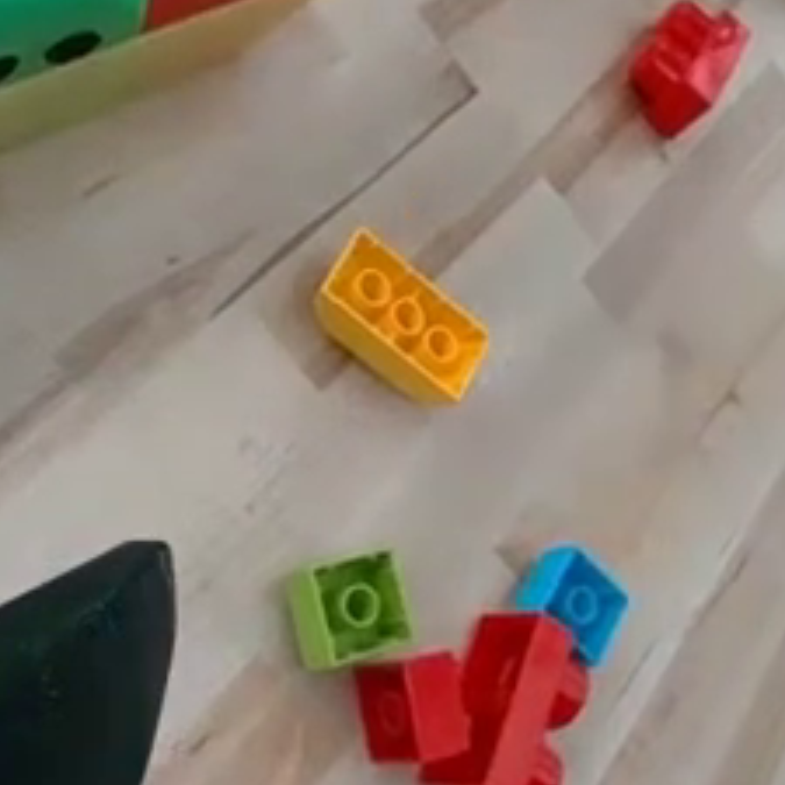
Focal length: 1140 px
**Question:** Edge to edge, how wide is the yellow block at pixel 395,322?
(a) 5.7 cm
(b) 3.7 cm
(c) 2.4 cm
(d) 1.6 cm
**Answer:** b

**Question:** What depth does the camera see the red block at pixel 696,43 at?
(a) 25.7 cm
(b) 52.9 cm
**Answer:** b

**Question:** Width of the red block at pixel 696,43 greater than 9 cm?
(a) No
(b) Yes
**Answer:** a

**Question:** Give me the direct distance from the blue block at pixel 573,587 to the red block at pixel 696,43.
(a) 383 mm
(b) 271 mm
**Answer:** b

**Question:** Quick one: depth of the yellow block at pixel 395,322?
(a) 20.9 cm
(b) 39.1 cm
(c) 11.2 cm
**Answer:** b

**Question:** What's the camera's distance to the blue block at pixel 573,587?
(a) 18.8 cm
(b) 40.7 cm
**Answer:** b

